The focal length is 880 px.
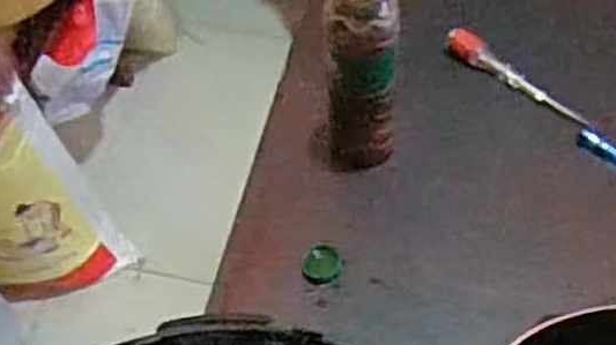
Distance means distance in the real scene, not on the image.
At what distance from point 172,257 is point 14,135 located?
0.616 metres

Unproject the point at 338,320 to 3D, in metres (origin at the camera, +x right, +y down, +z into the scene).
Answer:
(0.026, 0.126, 0.740)

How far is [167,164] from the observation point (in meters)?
1.830

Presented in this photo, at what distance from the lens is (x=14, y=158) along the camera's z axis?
1.289m

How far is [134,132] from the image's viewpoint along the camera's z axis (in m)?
1.849

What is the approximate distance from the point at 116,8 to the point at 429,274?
3.461 ft

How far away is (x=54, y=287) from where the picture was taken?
5.031 feet

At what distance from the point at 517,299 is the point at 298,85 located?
0.915 ft

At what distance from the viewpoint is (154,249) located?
1840mm

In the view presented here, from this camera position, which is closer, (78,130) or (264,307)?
(264,307)

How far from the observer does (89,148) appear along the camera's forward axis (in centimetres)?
182.7

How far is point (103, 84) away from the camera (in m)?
1.794

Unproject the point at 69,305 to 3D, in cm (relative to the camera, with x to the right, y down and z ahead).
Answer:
(-41.8, 23.6, 156.8)

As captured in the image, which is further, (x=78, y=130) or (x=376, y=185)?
(x=78, y=130)

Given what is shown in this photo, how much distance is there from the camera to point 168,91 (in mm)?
1815

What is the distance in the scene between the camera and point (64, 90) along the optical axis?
1746 millimetres

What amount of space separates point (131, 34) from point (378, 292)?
1.114 m

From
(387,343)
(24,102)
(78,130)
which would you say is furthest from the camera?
(78,130)

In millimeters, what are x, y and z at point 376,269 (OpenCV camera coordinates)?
(60, 85, 758)

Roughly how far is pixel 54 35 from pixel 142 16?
0.735 feet

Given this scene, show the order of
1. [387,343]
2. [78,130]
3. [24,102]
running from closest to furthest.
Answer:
[387,343] < [24,102] < [78,130]

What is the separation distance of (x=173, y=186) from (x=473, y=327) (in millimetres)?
1141
